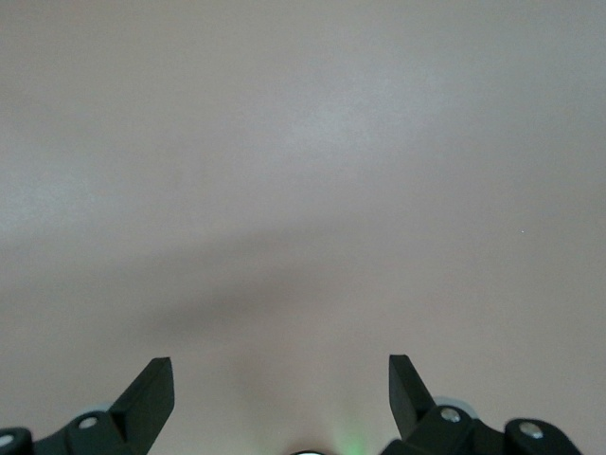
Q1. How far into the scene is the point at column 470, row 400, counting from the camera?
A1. The point at column 470, row 400 has a depth from the camera of 0.709 m.

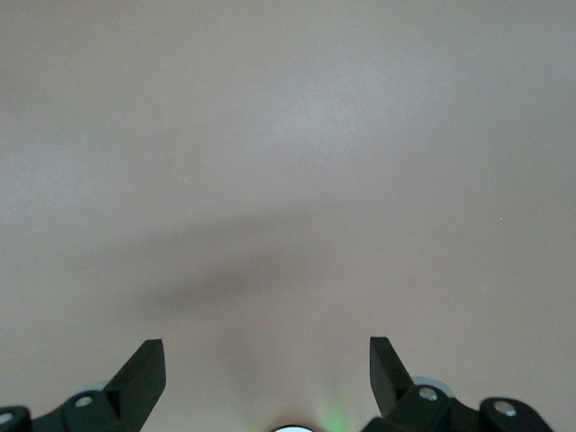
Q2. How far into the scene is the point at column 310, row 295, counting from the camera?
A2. The point at column 310, row 295 has a depth from the camera of 0.683 m.

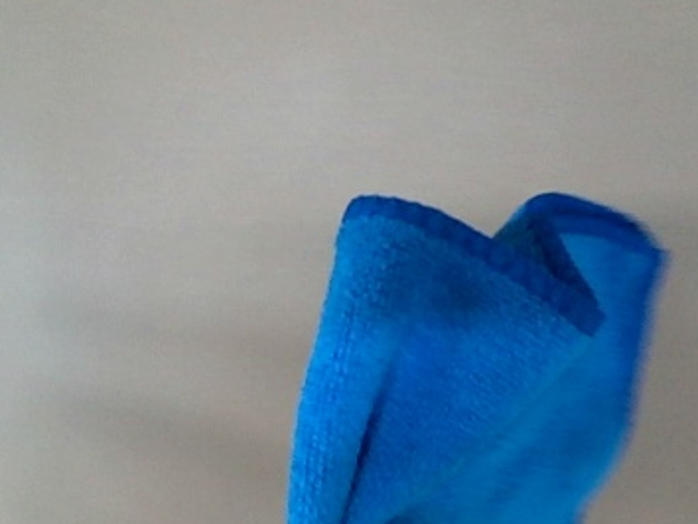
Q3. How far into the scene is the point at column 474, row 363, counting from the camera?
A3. The point at column 474, row 363 has a depth from the camera of 0.145 m.

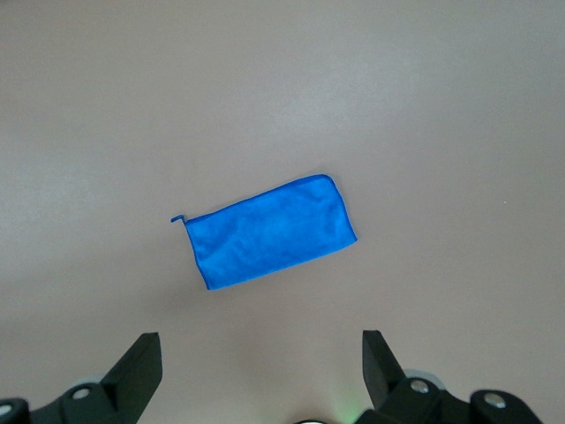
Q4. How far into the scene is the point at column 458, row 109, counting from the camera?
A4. The point at column 458, row 109 has a depth from the camera of 0.606 m.

